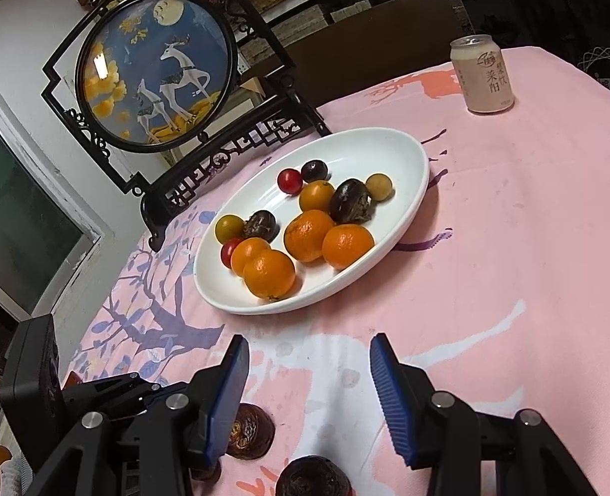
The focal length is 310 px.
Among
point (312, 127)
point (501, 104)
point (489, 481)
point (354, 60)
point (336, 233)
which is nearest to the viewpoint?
point (489, 481)

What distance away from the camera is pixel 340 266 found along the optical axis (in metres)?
0.22

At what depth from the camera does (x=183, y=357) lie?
0.901 ft

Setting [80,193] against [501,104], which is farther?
[80,193]

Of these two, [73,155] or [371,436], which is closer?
[371,436]

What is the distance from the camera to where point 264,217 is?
0.31m

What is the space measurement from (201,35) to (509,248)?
52.2 cm

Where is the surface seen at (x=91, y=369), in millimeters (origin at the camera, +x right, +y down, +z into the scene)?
(-350, 191, 381)

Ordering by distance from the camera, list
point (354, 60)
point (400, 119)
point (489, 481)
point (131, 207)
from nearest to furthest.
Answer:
point (489, 481) → point (400, 119) → point (354, 60) → point (131, 207)

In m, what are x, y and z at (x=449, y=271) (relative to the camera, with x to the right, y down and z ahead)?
(0.097, 0.015, 0.191)

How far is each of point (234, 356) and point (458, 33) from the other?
3.765 ft

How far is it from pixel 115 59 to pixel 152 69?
0.259 ft

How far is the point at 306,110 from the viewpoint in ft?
1.52

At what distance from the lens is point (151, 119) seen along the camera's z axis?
46.6 centimetres

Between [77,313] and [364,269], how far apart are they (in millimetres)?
1370

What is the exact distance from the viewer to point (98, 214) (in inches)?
47.52

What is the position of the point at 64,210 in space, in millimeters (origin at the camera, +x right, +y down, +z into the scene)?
(-1152, -199, 1130)

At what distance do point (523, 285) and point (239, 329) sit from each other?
22.4cm

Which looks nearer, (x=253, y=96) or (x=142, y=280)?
(x=142, y=280)

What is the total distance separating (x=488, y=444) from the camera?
0.06m

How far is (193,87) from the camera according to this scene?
0.45 metres

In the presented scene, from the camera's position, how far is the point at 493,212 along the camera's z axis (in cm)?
19.9

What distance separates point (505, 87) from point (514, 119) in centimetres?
4.4
